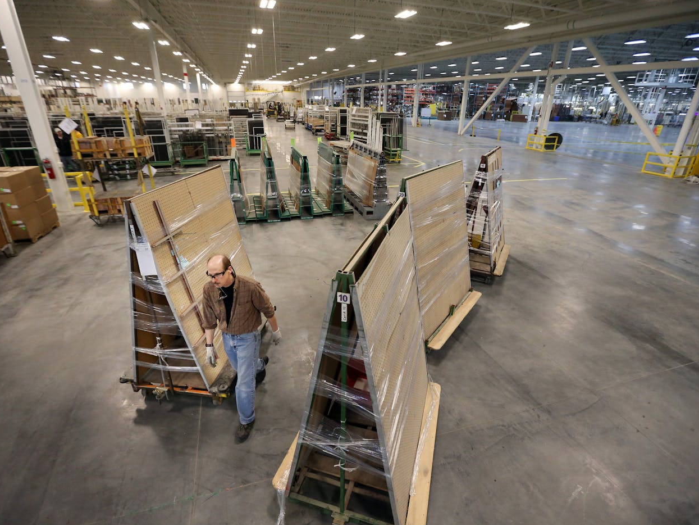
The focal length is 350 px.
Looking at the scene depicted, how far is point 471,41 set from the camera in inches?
803

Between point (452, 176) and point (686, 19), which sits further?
point (686, 19)

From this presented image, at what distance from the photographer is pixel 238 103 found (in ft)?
110

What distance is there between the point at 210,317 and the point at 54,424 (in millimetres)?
1986

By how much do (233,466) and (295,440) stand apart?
58cm

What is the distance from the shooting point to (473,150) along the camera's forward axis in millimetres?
19769

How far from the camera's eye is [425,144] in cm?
2194

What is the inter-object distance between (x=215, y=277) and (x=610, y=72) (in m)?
19.8

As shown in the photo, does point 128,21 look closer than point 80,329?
No

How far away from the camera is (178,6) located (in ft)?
47.8

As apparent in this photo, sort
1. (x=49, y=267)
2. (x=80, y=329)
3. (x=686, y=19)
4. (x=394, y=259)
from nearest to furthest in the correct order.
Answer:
(x=394, y=259) < (x=80, y=329) < (x=49, y=267) < (x=686, y=19)

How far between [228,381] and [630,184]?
15669 mm

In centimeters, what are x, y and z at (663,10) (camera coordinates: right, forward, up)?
(1086, 1217, 869)

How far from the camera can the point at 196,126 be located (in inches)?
595

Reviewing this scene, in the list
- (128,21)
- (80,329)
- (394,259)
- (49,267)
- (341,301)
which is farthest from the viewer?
(128,21)

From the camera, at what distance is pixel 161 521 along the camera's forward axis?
8.36 ft

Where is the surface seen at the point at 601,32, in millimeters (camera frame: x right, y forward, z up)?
(11140, 15524, 10157)

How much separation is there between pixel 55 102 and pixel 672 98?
59.7 m

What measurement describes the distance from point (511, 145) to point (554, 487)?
23.9 metres

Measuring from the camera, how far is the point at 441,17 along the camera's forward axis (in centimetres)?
1610

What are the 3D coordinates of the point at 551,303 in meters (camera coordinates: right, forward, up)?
(3.13, 5.43, -0.63)

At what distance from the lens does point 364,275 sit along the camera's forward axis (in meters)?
2.03
